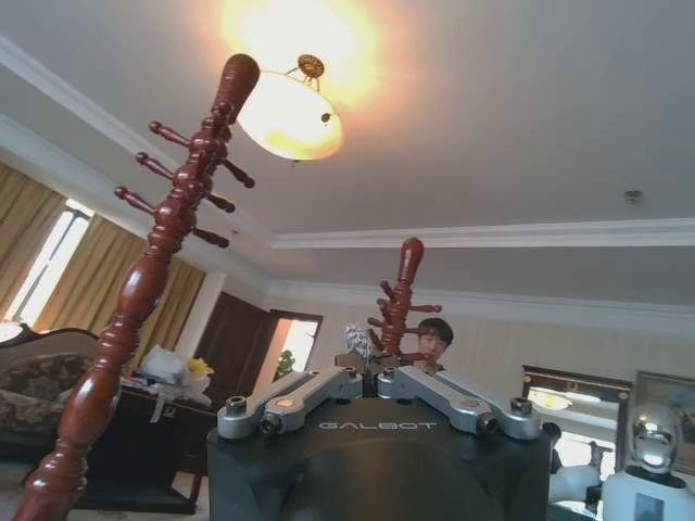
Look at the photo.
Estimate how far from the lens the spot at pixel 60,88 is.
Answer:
That's 118.1 in.
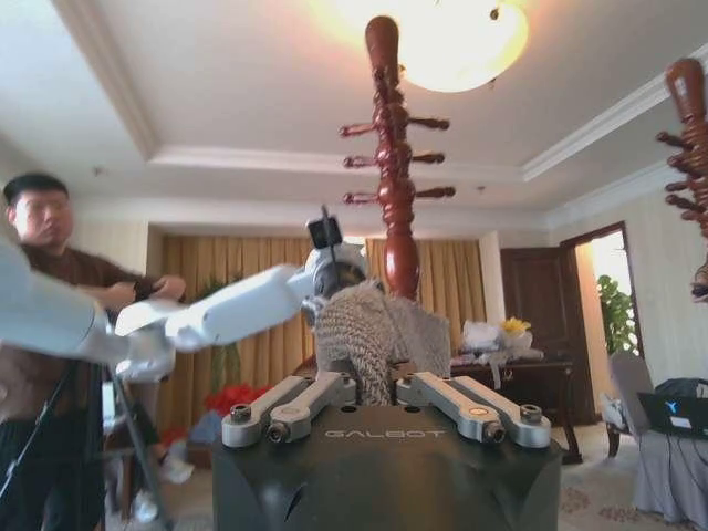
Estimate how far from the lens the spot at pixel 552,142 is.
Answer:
That's 143.8 in.
